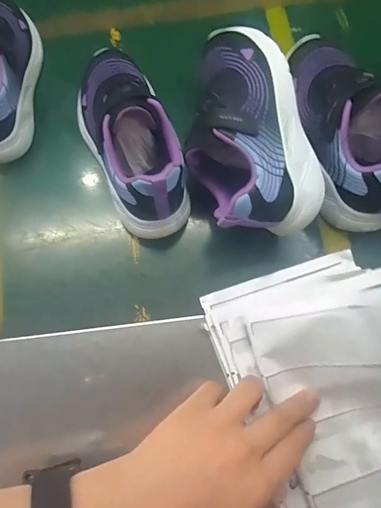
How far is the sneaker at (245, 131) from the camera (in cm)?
36.4
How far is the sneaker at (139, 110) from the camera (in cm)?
36.8
